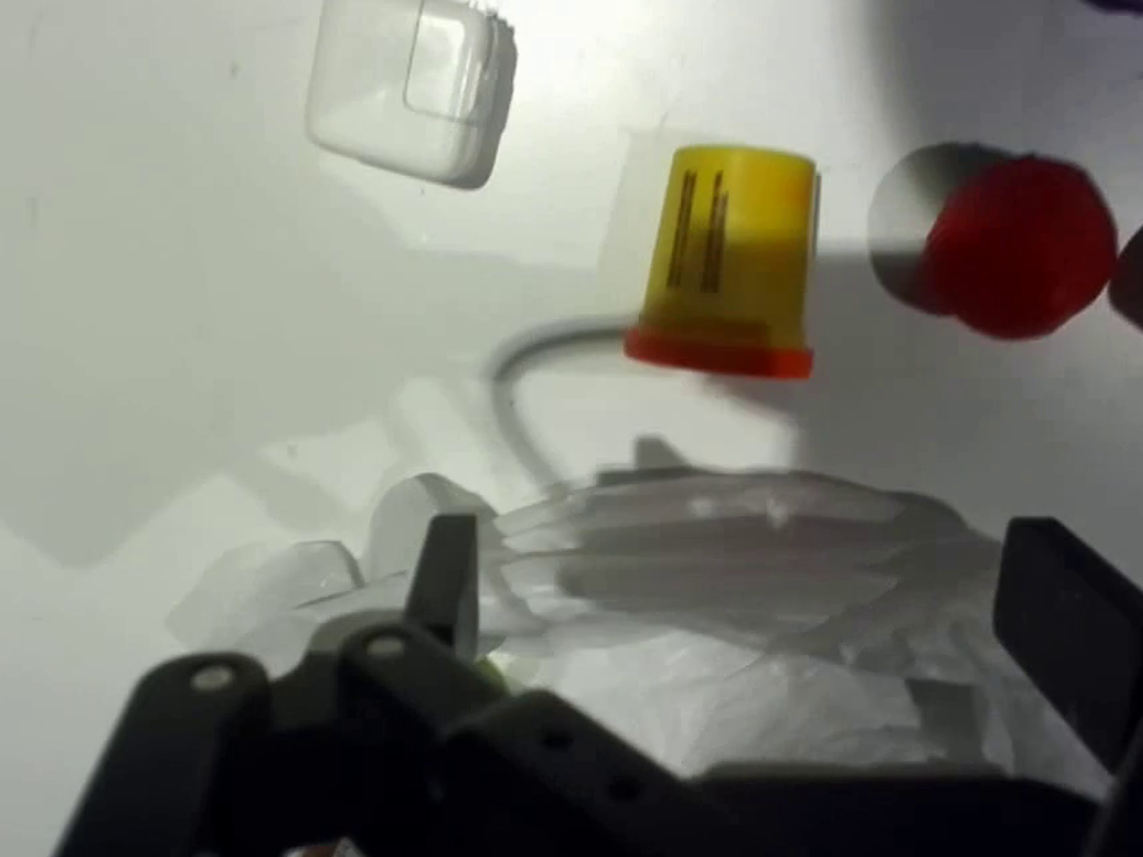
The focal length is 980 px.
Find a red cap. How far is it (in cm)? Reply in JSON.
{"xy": [1017, 265], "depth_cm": 23.9}
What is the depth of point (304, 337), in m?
0.31
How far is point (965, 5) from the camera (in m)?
0.26
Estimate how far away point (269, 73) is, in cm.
29.1
